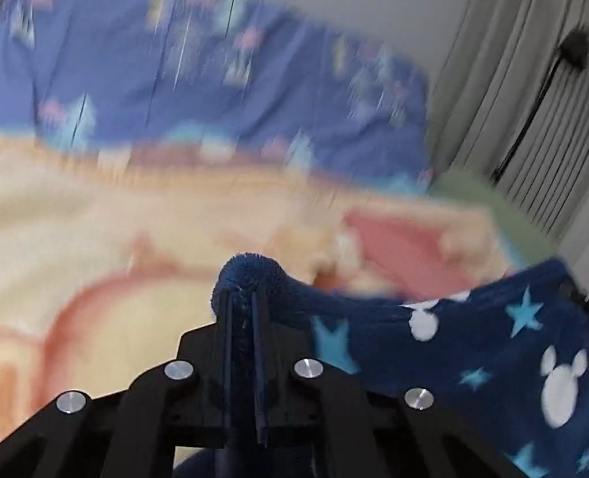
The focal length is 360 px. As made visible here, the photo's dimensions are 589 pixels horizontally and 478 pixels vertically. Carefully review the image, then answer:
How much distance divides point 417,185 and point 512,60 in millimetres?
732

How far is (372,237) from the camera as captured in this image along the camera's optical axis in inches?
23.11

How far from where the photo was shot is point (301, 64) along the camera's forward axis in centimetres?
95.9

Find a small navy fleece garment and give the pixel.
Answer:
(469,354)

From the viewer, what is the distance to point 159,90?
760 mm

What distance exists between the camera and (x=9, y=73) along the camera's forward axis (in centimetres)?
52.5

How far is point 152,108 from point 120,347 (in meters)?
0.708

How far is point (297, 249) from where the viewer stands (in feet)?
1.535

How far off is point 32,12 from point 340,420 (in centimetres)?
97.9

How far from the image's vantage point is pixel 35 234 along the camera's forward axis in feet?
0.960

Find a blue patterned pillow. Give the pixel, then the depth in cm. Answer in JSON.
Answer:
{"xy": [192, 66], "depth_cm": 79.3}

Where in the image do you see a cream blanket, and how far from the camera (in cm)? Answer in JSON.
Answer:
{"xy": [18, 285], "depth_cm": 19.8}

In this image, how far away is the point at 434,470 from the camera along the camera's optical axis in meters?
0.053

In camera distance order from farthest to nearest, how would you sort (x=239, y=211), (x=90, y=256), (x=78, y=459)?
(x=239, y=211) > (x=90, y=256) > (x=78, y=459)

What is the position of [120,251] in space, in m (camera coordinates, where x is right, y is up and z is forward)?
(-0.165, -0.014, 0.313)

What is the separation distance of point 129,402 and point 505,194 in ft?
4.839

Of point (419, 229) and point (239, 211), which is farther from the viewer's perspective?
point (419, 229)

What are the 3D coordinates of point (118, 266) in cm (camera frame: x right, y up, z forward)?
(-15.6, -2.6, 29.1)

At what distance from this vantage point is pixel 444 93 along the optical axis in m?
1.464

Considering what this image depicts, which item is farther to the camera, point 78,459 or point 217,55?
point 217,55
